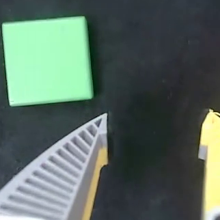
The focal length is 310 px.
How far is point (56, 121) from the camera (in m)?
0.14
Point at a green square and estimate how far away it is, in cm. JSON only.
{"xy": [47, 60], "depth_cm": 13.1}
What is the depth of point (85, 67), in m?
0.13
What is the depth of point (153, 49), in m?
0.14
